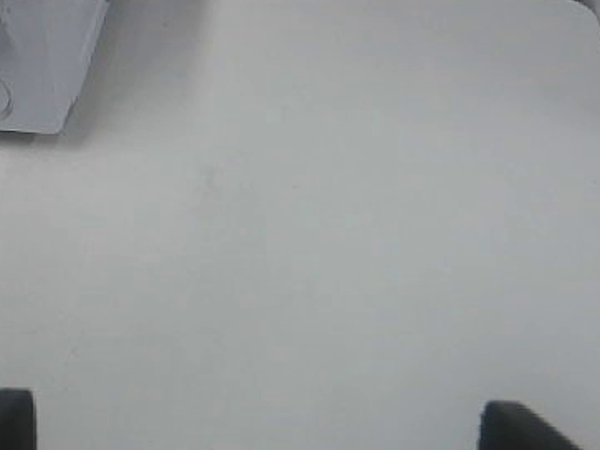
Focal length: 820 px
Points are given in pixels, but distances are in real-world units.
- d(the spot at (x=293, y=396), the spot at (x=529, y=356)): 0.128 metres.
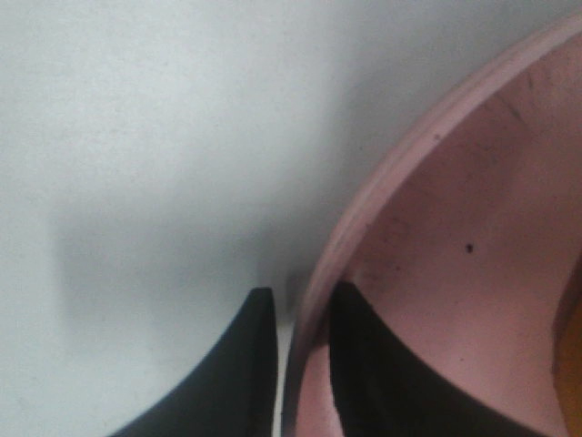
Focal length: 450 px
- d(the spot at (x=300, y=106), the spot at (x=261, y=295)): 0.047 metres.
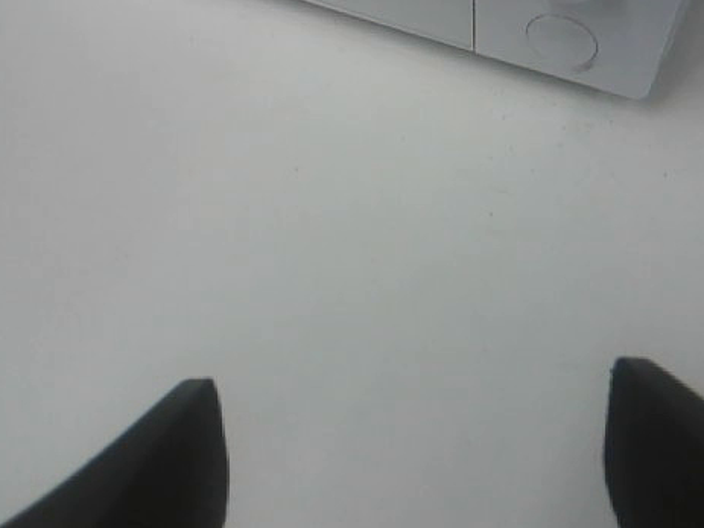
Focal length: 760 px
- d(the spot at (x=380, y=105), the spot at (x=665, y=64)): 0.157 metres.
